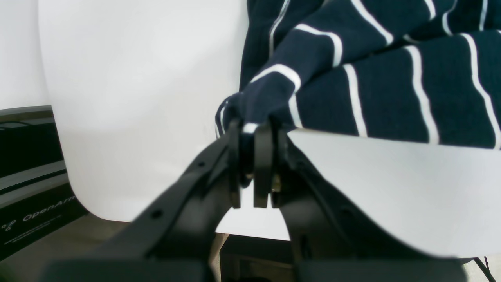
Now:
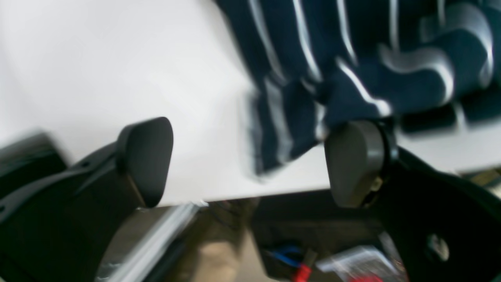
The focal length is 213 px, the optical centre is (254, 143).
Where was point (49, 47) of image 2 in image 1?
[77, 26]
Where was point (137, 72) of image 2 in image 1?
[172, 79]
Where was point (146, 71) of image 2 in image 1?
[183, 81]
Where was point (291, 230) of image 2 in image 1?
[263, 272]
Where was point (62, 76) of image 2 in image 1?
[80, 59]
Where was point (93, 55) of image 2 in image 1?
[127, 48]
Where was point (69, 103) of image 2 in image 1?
[78, 89]
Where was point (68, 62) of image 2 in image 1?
[94, 47]
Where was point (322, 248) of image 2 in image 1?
out of view
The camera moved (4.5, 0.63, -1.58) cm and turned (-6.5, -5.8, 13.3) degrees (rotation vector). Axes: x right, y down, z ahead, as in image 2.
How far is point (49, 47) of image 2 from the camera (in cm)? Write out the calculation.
In image 1: (77, 26)
Lens distortion: small
Corrected for the turn = (77, 26) rotated by (6.5, 5.8, -13.3) degrees = (78, 46)
Shift in x = 78 - 49 = 29 px
Pixels from centre = 78 - 254 = -176 px
Depth = (focal length * move right - pixels from centre * move ahead) / shift = (213 * 4.5 - (-176) * (-1.58)) / 29 = (958.5 - 278.08) / 29 = 680.42 / 29 = 23.5 cm
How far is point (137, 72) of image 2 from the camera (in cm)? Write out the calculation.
In image 1: (172, 79)
Lens distortion: small
Corrected for the turn = (172, 79) rotated by (6.5, 5.8, -13.3) degrees = (178, 73)
Shift in x = 178 - 137 = 41 px
Pixels from centre = 178 - 254 = -76 px
Depth = (focal length * move right - pixels from centre * move ahead) / shift = (213 * 4.5 - (-76) * (-1.58)) / 41 = (958.5 - 120.08) / 41 = 838.42 / 41 = 20.4 cm
